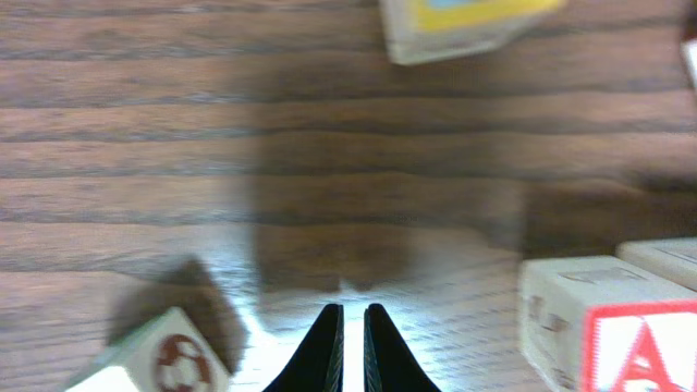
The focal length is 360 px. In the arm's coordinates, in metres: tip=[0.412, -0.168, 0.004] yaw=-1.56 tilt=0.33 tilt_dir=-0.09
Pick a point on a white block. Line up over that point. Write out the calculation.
White block: pixel (667, 256)
Spot straight below the gripper: (346, 302)
Offset right in the picture ≈ 0.084 m
Offset up in the picture ≈ 0.018 m
Picture right, in the arm's axes = (cos(yaw), sin(yaw)) = (cos(-1.56), sin(-1.56)) = (0.011, -1.000)
Picture up, in the arm's axes = (-sin(yaw), cos(yaw)) = (1.000, 0.011)
Move = offset right * picture right + offset up * picture up = 0.084 * (0.011, -1.000) + 0.018 * (1.000, 0.011) = (0.019, -0.084) m
Target = tip + move = (0.412, -0.168) + (0.019, -0.084) = (0.431, -0.252) m
Length of the move = sqrt(0.019^2 + (-0.084)^2) = 0.086 m
Lined up to begin with (within 0.02 m)? 0.086 >= 0.02, so no
